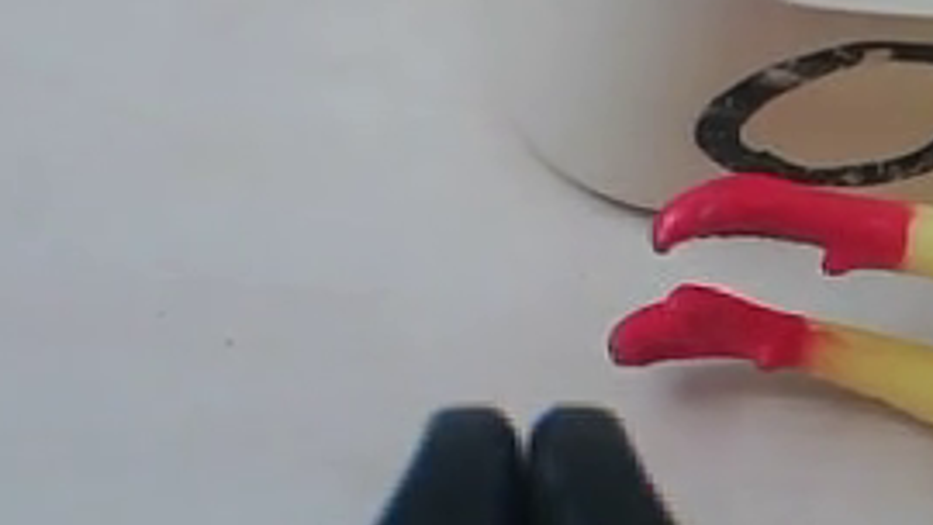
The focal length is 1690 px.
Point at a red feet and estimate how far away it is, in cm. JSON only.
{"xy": [865, 236], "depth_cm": 31.1}
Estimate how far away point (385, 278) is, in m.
0.384
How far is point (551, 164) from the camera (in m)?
0.400
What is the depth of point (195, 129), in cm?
40.2
